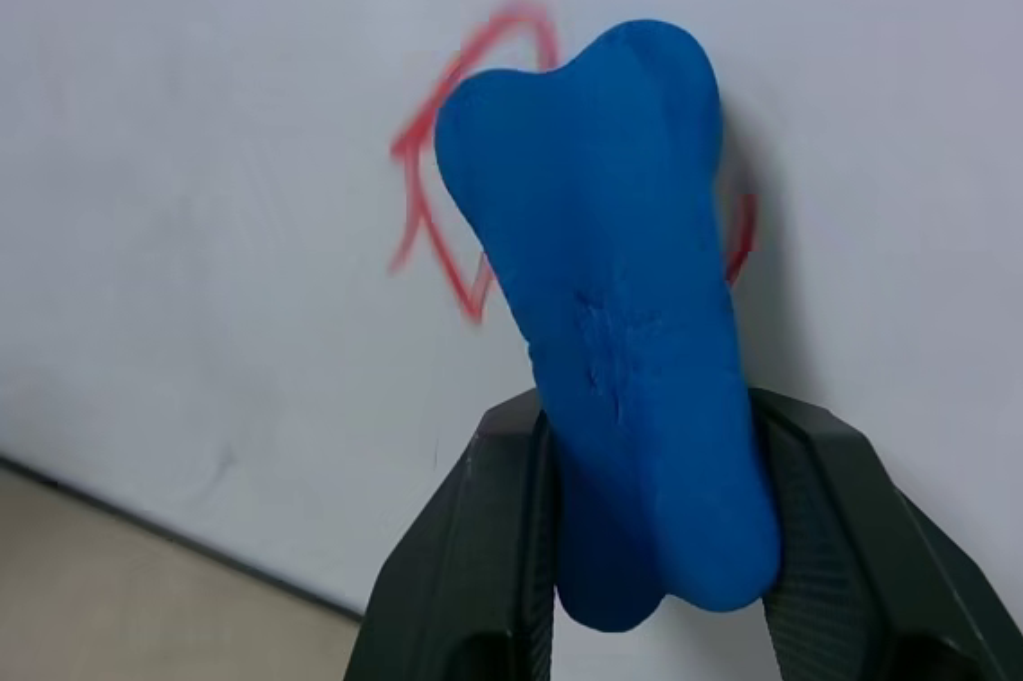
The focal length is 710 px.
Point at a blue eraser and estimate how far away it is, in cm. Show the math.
Pixel: (578, 168)
Opposite edges: (566, 67), (671, 592)
Span in pixels = √((671 - 566)² + (592 - 67)²) = 535 px
Physical span ≈ 6.3 cm
Distance = focal length · physical span / span in pixels = 710 · 6.3 / 535 = 8.4 cm
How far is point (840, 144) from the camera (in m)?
0.096
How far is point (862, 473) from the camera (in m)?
0.073
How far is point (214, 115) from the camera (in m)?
0.122
